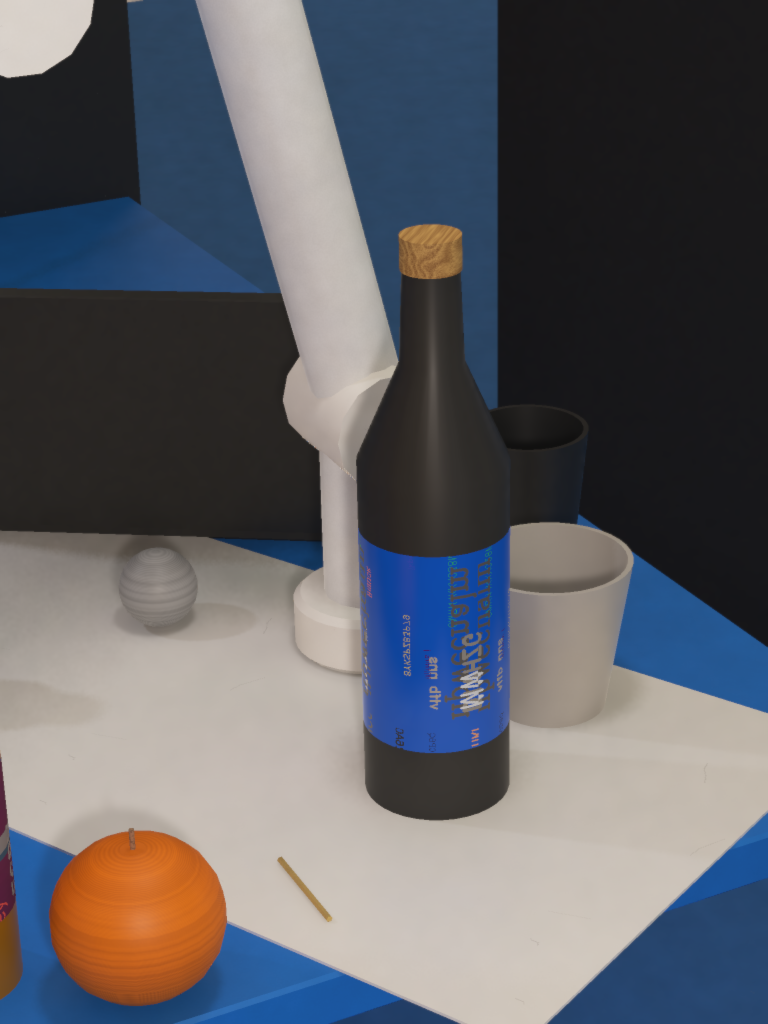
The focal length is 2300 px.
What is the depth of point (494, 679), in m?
1.155
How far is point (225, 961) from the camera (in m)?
1.072
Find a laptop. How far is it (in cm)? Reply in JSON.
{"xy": [152, 416], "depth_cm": 140.8}
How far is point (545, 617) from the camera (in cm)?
121.5
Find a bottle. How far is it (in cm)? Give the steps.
Position in the image: (434, 560)
Endpoints: (433, 224), (433, 819)
Size in the image = 819 - 224 = 595 px
Real size ≈ 30.6 cm
Depth = focal length · real size / size in the image = 2300 · 30.6 / 595 = 118.3 cm
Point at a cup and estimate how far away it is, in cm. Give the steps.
Position in the image: (564, 625)
Endpoints: (571, 725), (572, 524)
Size in the image = √((572 - 571)² + (725 - 524)²) = 201 px
Real size ≈ 11.3 cm
Depth = focal length · real size / size in the image = 2300 · 11.3 / 201 = 129.3 cm
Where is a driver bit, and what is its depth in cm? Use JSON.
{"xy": [305, 889], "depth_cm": 111.6}
